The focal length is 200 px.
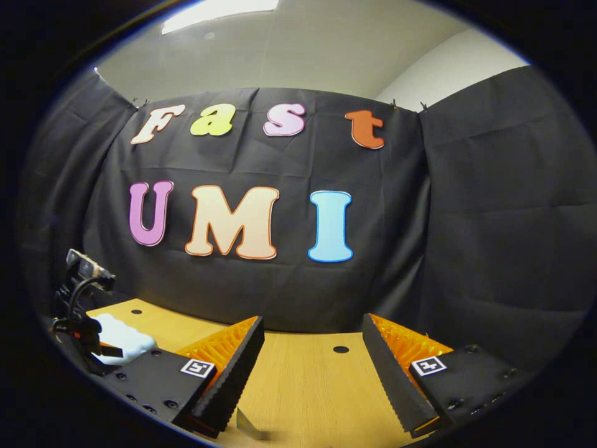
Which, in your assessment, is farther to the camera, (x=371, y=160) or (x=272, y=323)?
(x=371, y=160)

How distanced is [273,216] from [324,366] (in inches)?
23.57

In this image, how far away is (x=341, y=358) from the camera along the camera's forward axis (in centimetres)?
47.9

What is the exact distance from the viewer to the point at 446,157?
2.237 feet

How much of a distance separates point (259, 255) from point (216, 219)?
22.0 centimetres

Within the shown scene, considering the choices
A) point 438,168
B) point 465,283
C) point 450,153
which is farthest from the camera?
point 438,168

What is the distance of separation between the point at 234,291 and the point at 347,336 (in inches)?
18.70

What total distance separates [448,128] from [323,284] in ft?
3.324

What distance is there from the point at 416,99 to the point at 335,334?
6.348ft

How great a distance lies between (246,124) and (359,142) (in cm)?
52.2

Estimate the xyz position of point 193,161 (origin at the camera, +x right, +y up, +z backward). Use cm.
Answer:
(-45.5, 30.5, -73.2)

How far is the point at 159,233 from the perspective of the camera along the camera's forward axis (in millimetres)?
648

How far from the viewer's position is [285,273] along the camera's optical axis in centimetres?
69.5

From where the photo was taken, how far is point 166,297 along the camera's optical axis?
0.643 meters

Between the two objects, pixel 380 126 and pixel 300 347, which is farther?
pixel 380 126

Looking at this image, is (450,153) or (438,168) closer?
(450,153)

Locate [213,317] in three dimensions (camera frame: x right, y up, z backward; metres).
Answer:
(-0.343, -0.410, -0.654)

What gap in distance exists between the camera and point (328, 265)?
70.7cm

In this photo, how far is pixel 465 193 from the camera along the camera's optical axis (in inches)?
23.06

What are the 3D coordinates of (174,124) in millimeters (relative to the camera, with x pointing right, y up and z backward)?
(-671, 600, -774)

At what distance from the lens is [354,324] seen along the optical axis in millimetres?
692

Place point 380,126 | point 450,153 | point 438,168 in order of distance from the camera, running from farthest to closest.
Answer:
point 380,126 > point 438,168 > point 450,153

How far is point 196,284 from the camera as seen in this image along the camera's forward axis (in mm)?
662
